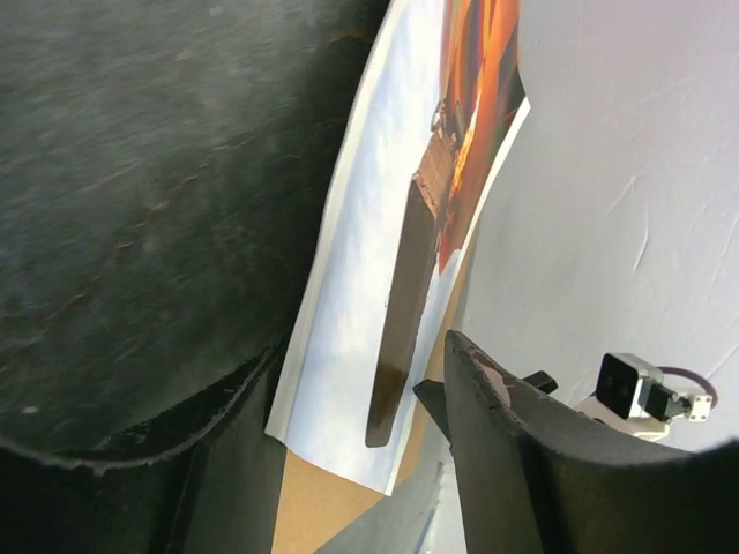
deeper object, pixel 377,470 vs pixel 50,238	Pixel 377,470.
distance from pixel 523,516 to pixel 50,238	90 mm.
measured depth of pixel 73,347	98 mm.
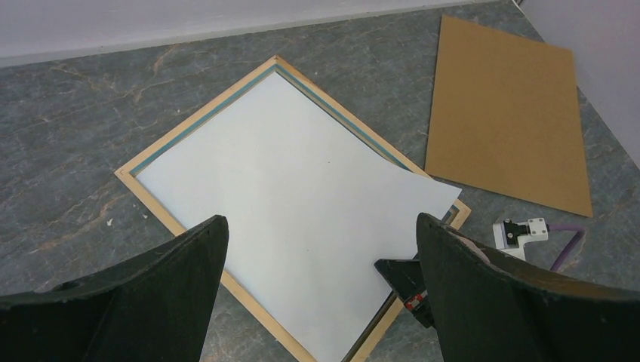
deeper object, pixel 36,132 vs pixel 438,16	Pixel 438,16.
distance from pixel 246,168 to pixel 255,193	45 mm.
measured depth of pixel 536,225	347 mm.
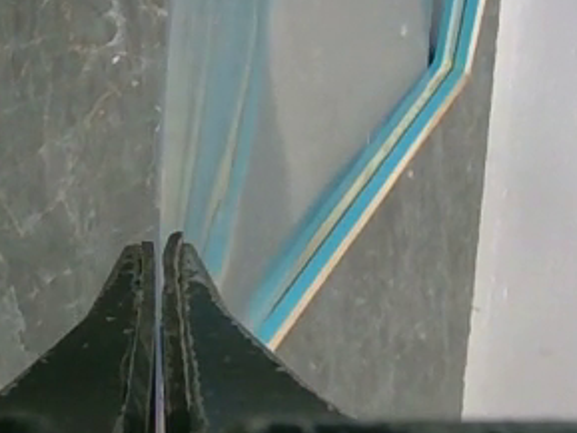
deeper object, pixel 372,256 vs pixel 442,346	Pixel 442,346.
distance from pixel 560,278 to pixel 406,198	183 mm.
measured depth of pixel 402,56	562 mm.
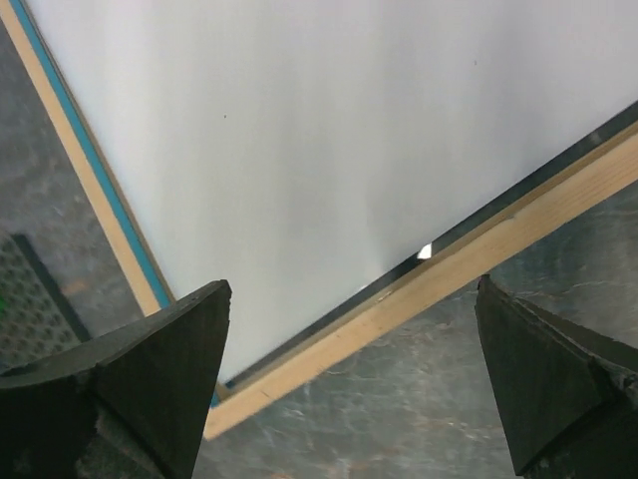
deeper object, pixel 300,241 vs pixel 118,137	Pixel 118,137.
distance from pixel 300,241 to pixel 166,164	113 mm.
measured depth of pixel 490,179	192 mm.
